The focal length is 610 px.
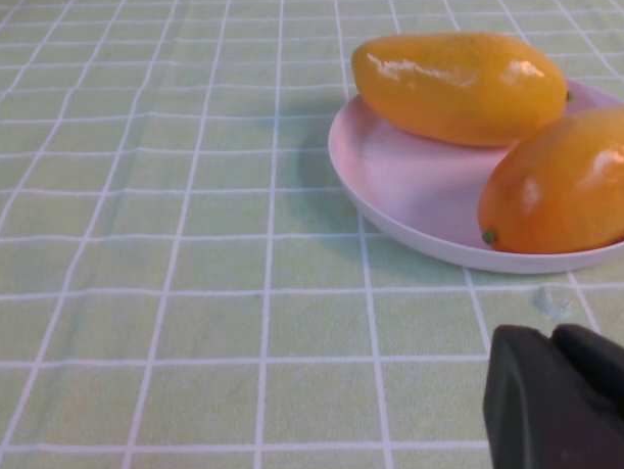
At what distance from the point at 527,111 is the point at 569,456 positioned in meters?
0.300

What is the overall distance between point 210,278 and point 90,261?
0.210 feet

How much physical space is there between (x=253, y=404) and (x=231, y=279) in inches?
2.84

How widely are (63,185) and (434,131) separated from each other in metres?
0.219

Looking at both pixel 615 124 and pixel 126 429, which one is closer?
pixel 126 429

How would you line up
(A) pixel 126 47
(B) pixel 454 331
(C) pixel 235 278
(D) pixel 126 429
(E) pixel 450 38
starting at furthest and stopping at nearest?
(A) pixel 126 47, (E) pixel 450 38, (C) pixel 235 278, (B) pixel 454 331, (D) pixel 126 429

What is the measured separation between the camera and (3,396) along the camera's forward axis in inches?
9.87

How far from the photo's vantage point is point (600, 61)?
46.6 cm

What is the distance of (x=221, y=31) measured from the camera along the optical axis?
20.60 inches

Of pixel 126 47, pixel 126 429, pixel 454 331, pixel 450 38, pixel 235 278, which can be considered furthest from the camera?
pixel 126 47

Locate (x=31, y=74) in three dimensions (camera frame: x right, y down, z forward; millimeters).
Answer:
(-214, -122, 472)

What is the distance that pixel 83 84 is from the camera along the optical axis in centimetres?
45.6

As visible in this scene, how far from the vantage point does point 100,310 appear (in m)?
0.286

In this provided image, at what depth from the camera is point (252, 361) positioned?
26.1 cm

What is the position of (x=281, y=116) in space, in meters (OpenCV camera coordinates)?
(-0.021, -0.079, 0.414)

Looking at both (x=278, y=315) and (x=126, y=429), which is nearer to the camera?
(x=126, y=429)

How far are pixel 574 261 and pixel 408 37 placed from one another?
16.3 cm

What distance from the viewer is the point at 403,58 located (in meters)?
0.348

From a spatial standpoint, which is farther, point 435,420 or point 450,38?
point 450,38

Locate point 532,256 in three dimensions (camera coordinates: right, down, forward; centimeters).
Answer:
(9.8, 1.0, 27.6)

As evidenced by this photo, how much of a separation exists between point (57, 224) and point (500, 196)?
0.229 m

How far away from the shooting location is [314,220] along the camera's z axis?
13.05 inches

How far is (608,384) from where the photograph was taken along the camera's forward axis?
0.289ft
